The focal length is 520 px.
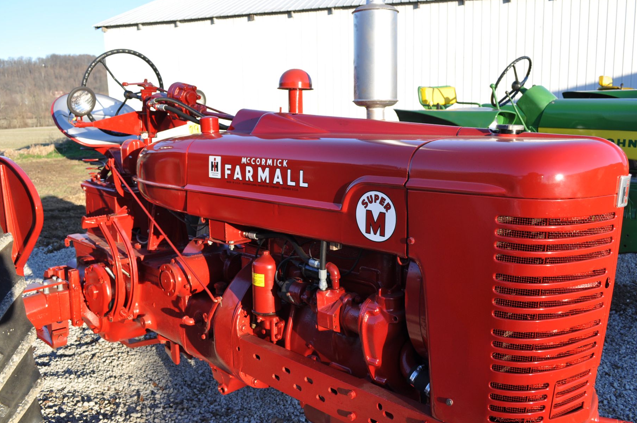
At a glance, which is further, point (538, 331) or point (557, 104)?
point (557, 104)

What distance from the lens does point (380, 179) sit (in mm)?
1569

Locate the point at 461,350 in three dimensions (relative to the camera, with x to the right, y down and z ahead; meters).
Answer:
(0.40, 0.39, 1.48)

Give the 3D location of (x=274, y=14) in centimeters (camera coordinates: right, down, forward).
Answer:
(-107, -482, 1279)

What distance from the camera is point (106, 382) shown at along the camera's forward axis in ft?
10.3

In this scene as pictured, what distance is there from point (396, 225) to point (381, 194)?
105 millimetres

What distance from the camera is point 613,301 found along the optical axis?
4.31m

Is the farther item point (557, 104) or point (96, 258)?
point (557, 104)

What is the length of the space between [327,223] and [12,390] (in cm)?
142

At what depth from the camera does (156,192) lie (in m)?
2.48

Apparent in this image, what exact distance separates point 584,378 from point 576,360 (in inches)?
3.8

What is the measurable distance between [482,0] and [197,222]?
32.9 feet

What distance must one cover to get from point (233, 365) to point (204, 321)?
28cm

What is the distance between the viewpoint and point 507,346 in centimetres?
143

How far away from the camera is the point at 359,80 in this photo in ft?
9.03

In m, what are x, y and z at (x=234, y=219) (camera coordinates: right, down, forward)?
(-0.33, 0.03, 2.07)

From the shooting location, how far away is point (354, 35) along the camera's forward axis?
2761 millimetres

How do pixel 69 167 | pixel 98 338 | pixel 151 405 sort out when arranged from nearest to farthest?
pixel 151 405 → pixel 98 338 → pixel 69 167

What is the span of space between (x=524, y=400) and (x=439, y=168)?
68 centimetres

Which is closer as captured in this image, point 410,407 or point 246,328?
point 410,407

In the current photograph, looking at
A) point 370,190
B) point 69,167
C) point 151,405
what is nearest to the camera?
point 370,190

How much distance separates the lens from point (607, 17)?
34.6 ft

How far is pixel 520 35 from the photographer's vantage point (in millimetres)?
10978
